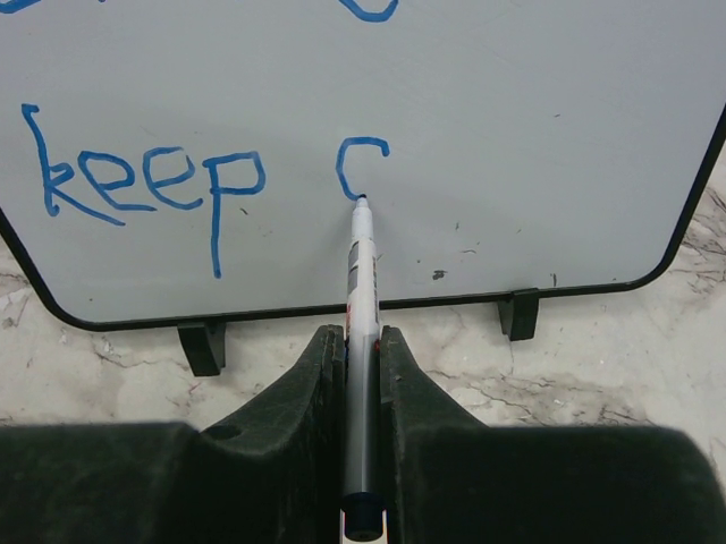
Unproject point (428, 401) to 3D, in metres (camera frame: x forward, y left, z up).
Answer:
(0.087, -0.012, -0.023)

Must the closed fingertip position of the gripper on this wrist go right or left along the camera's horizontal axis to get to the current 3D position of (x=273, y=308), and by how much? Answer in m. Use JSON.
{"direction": "left", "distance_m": 0.044}

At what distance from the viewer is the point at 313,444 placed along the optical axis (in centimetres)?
7.9

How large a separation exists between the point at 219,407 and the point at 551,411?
0.171 m

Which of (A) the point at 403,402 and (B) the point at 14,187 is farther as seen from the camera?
(B) the point at 14,187

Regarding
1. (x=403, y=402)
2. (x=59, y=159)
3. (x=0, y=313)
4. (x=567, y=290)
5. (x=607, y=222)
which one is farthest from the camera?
(x=0, y=313)

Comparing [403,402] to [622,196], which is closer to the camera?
[403,402]

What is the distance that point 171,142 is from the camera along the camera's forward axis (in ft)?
0.614

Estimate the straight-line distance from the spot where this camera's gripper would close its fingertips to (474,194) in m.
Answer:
0.090

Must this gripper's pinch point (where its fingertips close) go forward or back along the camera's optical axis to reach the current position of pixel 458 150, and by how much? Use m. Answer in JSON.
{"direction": "forward", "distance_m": 0.044}

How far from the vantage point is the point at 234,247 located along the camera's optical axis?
21.8 centimetres

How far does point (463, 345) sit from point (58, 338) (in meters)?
0.212

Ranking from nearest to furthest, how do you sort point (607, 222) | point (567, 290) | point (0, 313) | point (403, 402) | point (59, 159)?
point (403, 402) < point (59, 159) < point (607, 222) < point (567, 290) < point (0, 313)

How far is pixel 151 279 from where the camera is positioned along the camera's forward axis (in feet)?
0.743

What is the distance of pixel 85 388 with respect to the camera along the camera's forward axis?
253 mm

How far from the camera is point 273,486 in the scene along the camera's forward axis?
0.175ft

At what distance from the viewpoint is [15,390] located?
25.3 cm

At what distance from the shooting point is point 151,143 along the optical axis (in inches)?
7.37

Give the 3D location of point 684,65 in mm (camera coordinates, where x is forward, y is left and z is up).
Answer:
(172, -117, 75)

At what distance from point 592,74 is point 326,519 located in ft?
0.559

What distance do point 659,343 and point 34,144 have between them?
1.009 ft

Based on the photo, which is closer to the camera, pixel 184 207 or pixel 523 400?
pixel 184 207

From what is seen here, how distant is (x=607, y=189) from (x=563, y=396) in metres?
0.112

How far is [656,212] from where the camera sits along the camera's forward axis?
8.38 inches

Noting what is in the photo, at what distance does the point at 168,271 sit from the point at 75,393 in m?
0.090

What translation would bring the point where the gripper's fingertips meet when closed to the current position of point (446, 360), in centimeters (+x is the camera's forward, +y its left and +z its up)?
(11.0, -4.3, -2.7)

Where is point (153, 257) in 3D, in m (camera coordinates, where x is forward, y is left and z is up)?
(0.219, 0.092, 0.006)
